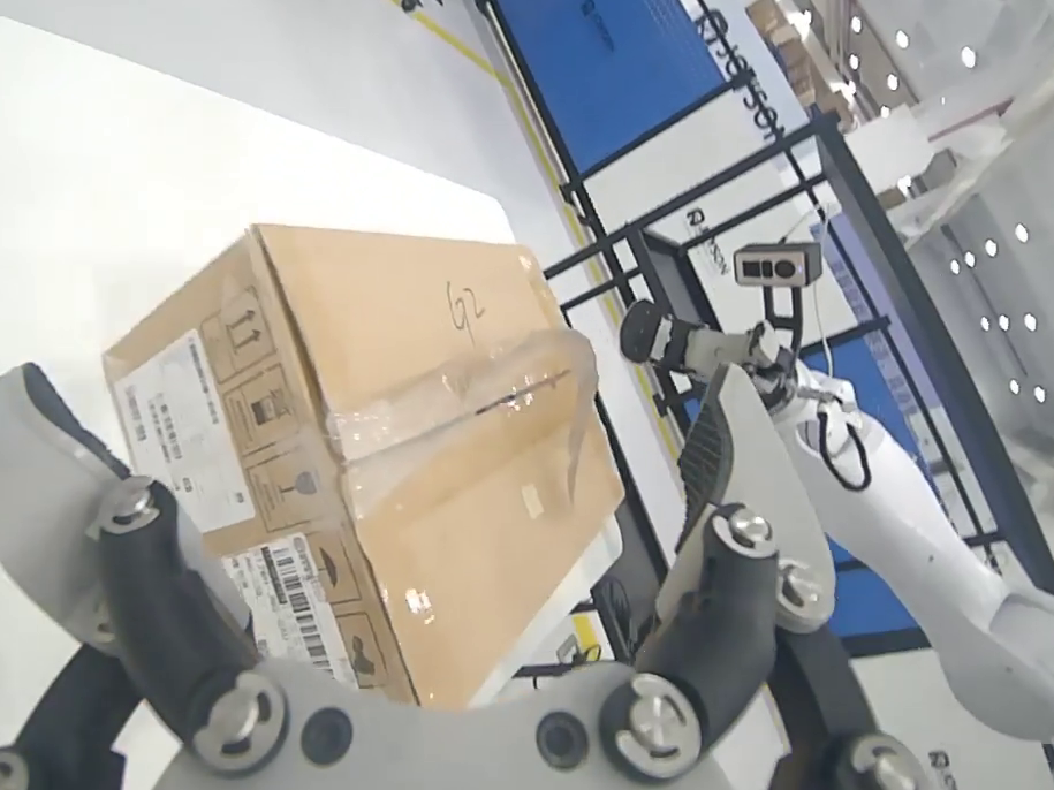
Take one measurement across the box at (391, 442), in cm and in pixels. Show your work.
Real span: about 24.8 cm
Edge pixels: (245, 235), (526, 634)
Span in the image = sqrt((526 - 245)^2 + (634 - 235)^2) = 488 px
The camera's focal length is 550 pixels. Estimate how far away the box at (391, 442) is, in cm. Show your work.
Depth = focal length * real span / span in the image = 550 * 24.8 / 488 = 28.0 cm
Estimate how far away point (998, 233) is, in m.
4.336
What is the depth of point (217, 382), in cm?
27.0
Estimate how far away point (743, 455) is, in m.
0.102
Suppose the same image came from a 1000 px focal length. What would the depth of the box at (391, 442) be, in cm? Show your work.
Depth = focal length * real span / span in the image = 1000 * 24.8 / 488 = 50.8 cm
